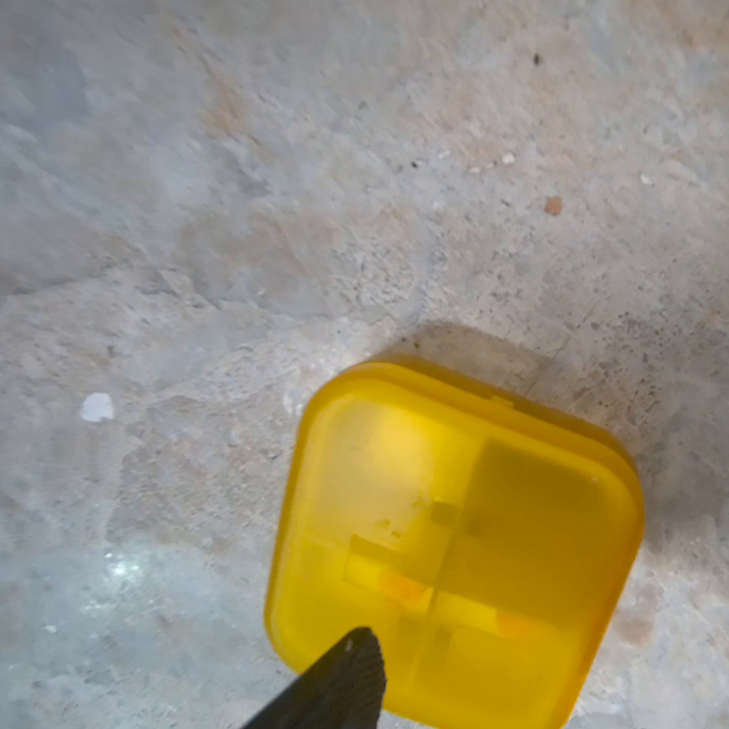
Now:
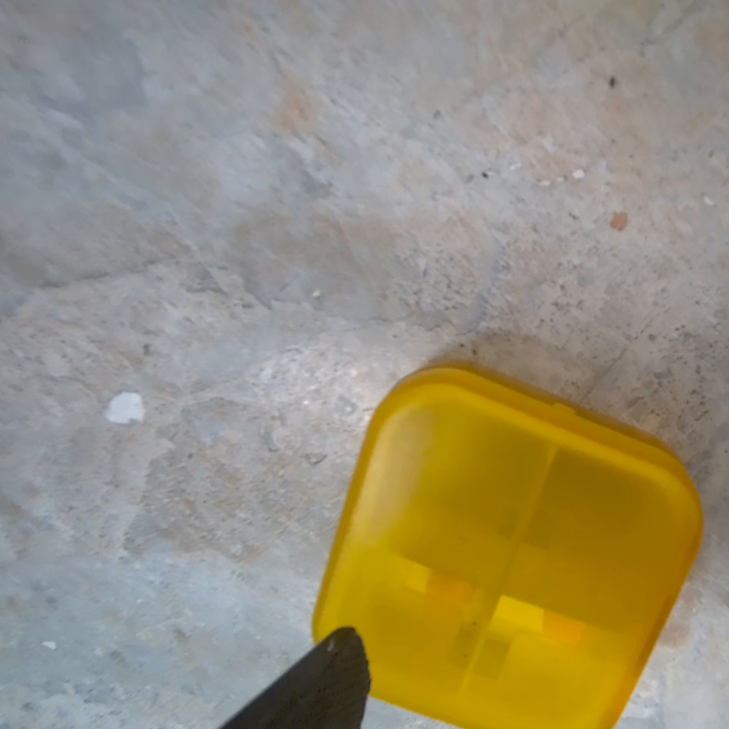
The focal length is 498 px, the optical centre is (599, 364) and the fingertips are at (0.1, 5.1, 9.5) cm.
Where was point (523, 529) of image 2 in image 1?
[459, 523]
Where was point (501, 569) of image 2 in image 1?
[439, 563]
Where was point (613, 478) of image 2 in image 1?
[547, 471]
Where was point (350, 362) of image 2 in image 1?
[297, 358]
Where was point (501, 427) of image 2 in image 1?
[429, 420]
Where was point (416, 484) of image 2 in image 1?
[351, 477]
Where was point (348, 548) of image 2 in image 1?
[290, 540]
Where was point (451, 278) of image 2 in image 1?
[389, 272]
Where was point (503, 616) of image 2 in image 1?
[446, 610]
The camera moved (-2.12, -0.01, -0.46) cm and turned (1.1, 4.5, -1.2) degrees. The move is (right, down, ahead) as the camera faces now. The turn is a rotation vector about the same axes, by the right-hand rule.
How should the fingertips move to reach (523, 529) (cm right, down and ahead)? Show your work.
In image 1: (459, 523)
Lens distortion: small
With the camera's turn undone = (459, 523) rotated by (-1.1, -4.5, 1.2) degrees = (411, 534)
Parallax in x = 411 - 523 = -112 px
Pixels from centre = 411 - 599 = -188 px
Depth = (focal length · move right - pixels from centre · move ahead) / parallax = (498 · (-2.12) - (-188) · (-0.46)) / (-112) = (-1055.76 - 86.48) / (-112) = -1142.24 / (-112) = 10.2 cm
Right of the camera ≈ -1.6 cm
Down from the camera ≈ 3.2 cm
From the fingertips = (right, down, depth) - fingertips = (-1.6, 3.2, 10.2) - (0.1, 5.1, 9.5) = (-1.7, -1.9, 0.7) cm
Between the fingers? no
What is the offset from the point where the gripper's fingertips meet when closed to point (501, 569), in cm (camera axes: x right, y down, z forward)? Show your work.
In image 1: (439, 563)
Lens distortion: small
With the camera's turn undone = (439, 563) rotated by (-1.1, -4.5, 1.2) degrees = (389, 576)
Parallax in x = 389 - 501 = -112 px
Pixels from centre = 389 - 599 = -210 px
Depth = (focal length · move right - pixels from centre · move ahead) / parallax = (498 · (-2.12) - (-210) · (-0.46)) / (-112) = (-1055.76 - 96.6) / (-112) = -1152.36 / (-112) = 10.3 cm
Right of the camera ≈ -2.0 cm
Down from the camera ≈ 4.0 cm
From the fingertips = (right, down, depth) - fingertips = (-2.0, 4.0, 10.3) - (0.1, 5.1, 9.5) = (-2.1, -1.1, 0.8) cm
Between the fingers? maybe
